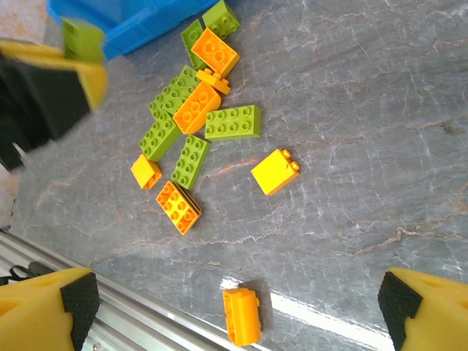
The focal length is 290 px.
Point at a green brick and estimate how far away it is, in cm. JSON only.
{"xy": [194, 153], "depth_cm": 35.4}
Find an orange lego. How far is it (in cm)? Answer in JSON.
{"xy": [208, 47], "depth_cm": 33.6}
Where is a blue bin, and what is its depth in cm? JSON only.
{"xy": [130, 22], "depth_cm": 37.5}
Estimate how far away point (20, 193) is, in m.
0.60
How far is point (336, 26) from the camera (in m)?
0.29
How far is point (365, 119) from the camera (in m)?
0.27
